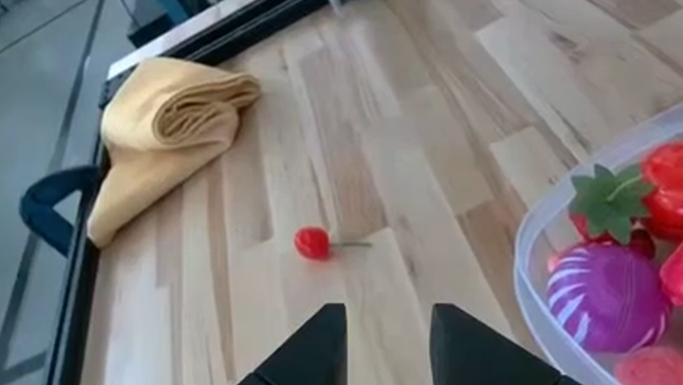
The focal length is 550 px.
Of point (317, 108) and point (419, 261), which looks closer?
point (419, 261)

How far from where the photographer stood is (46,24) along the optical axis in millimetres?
4564

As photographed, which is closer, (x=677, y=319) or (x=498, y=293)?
(x=677, y=319)

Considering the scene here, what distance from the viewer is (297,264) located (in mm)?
402

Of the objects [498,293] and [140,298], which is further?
[140,298]

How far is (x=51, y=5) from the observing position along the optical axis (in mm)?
4864

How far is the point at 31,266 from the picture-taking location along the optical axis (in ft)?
7.53

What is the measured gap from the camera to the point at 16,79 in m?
4.06

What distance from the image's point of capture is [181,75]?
0.60 meters

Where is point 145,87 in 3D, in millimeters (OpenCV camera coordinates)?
(-212, -113, 611)

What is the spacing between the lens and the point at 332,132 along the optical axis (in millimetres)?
492

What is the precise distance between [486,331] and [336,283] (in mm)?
288

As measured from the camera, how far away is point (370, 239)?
0.39m

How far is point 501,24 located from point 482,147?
0.494 feet

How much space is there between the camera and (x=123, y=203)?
0.52 metres

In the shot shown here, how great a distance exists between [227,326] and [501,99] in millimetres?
266

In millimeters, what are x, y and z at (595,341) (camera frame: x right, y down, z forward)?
(109, 64, 231)

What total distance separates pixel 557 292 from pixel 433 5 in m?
0.39

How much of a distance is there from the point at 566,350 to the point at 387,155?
234mm

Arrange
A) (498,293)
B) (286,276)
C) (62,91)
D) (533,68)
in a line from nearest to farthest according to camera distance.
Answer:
(498,293)
(286,276)
(533,68)
(62,91)

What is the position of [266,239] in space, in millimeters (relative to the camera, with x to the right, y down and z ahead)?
(-59, 38, 436)

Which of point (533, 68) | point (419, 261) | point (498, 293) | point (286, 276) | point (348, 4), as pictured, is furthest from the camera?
point (348, 4)

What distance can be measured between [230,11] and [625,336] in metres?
0.66
